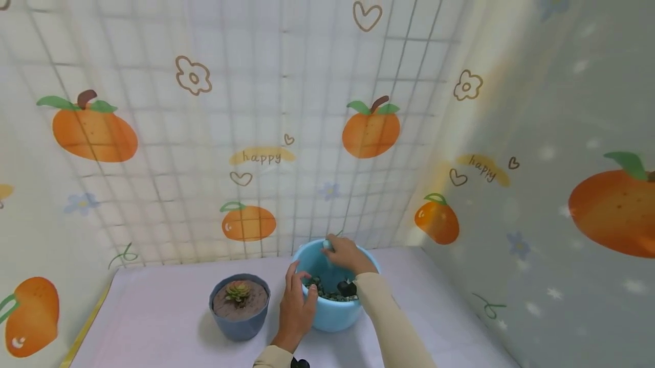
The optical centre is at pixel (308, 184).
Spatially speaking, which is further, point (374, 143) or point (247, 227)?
point (247, 227)

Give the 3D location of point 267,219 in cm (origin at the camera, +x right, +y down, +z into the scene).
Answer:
(-12.1, 11.6, 75.6)

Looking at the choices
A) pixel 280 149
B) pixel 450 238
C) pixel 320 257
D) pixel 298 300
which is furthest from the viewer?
pixel 450 238

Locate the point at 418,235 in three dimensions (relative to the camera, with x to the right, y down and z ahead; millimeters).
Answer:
(398, 202, 913)

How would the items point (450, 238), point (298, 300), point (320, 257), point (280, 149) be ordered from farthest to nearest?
point (450, 238), point (320, 257), point (280, 149), point (298, 300)

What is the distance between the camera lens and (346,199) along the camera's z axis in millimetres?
737

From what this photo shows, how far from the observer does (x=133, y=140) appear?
21.78 inches

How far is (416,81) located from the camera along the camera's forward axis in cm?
57.0

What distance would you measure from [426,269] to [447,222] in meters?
0.200

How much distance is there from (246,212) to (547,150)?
0.699 m

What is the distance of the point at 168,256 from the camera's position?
0.798 metres

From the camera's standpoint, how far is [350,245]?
60.9 cm

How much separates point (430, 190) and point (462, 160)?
136 mm

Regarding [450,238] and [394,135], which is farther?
[450,238]

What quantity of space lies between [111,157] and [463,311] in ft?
3.300

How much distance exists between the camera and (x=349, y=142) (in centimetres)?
62.3

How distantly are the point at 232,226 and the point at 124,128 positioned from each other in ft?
1.243

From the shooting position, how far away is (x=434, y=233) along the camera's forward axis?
0.821 m

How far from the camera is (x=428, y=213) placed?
0.828 m

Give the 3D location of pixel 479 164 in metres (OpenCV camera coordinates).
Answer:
(0.441, -0.056, 0.651)

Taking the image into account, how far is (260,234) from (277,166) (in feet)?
0.907

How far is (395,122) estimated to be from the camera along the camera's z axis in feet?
2.037
